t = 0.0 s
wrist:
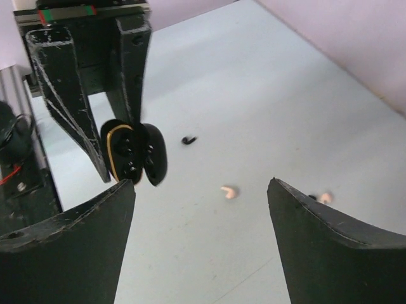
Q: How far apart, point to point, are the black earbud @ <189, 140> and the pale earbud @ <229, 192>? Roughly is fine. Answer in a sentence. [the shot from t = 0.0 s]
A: From the black earbud @ <189, 140> to the pale earbud @ <229, 192> it is 145 millimeters.
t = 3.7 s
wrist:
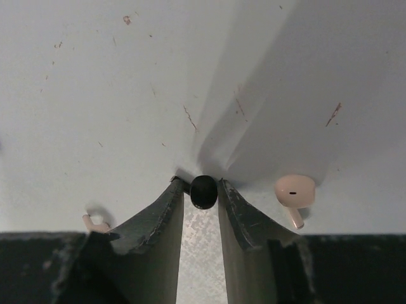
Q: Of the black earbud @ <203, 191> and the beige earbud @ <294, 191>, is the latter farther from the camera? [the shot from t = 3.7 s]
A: no
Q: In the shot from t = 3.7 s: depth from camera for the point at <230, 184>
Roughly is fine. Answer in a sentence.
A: From where the picture was taken, the point at <230, 184> is about 135 millimeters away.
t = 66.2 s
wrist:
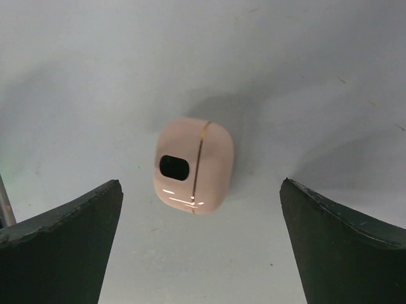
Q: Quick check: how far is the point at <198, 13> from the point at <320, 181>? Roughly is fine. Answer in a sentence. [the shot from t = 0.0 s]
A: The Euclidean distance from the point at <198, 13> to the point at <320, 181> measures 675 millimeters.
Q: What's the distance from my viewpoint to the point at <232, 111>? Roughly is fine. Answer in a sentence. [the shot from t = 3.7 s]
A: The point at <232, 111> sits 128 millimeters from the camera.
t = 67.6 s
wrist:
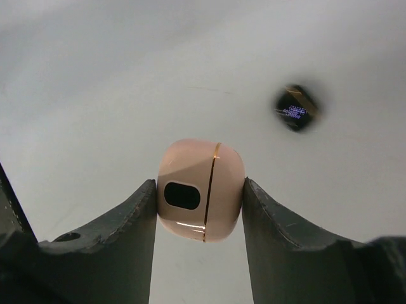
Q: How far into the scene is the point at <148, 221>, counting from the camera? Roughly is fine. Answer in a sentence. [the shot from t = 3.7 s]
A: In camera coordinates, the point at <148, 221> has a depth of 87 millimeters.
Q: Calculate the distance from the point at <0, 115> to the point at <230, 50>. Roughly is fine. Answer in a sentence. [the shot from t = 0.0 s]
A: In the real scene, the point at <0, 115> and the point at <230, 50> are separated by 537 millimeters, point to point.
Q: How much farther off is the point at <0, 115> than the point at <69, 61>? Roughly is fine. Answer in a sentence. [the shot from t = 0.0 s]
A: Measured from the camera, the point at <0, 115> sits behind the point at <69, 61> by 315 millimeters.
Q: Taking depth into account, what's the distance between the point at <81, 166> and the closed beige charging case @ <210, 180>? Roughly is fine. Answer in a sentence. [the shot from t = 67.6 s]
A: The real-world distance between the point at <81, 166> and the closed beige charging case @ <210, 180> is approximately 276 millimeters.
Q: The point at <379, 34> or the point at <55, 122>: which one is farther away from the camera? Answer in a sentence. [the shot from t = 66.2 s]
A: Checking the point at <379, 34> against the point at <55, 122>, the farther from the camera turns out to be the point at <55, 122>.
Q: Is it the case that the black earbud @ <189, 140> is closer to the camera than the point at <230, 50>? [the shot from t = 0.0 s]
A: yes
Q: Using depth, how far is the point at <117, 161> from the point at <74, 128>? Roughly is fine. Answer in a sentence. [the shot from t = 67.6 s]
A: Taking depth into account, the point at <117, 161> and the point at <74, 128> are 70 millimeters apart.
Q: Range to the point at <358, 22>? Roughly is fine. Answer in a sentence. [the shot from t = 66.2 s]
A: The point at <358, 22> lies at roughly 127 millimeters from the camera.
